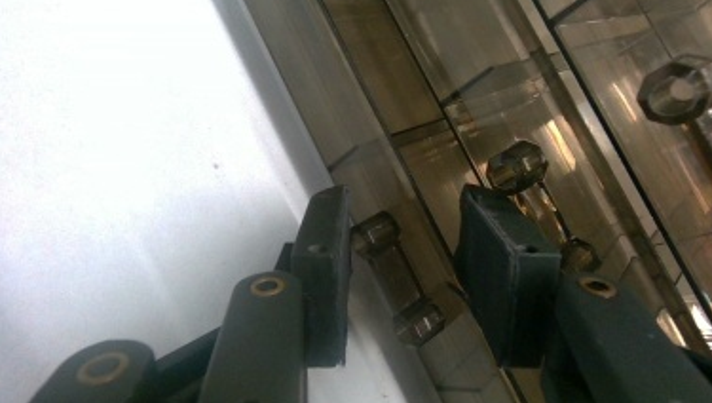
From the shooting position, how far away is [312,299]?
0.237ft

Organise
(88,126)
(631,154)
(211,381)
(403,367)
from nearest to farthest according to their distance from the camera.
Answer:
(211,381)
(631,154)
(88,126)
(403,367)

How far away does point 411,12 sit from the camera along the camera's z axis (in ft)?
0.34

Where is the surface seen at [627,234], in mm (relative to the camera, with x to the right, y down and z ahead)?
(55, 7, 82)

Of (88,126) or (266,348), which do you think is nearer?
(266,348)

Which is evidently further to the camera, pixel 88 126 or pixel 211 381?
pixel 88 126

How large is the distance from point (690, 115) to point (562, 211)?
0.100ft

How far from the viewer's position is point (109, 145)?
101 millimetres

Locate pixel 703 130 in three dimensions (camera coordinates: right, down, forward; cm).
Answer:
(5.8, -1.2, 6.6)

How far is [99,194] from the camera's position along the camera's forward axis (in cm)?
9.6

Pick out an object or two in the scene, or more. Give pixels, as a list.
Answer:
- drawer handle [397, 276]

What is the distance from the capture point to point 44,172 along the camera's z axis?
0.09m

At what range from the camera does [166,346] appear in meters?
0.09

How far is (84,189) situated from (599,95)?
11.2cm

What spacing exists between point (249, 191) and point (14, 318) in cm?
5.6

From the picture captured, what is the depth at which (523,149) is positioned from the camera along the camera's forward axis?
0.300 ft

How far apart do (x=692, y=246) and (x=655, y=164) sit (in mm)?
17

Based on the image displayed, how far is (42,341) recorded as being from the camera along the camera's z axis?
84mm
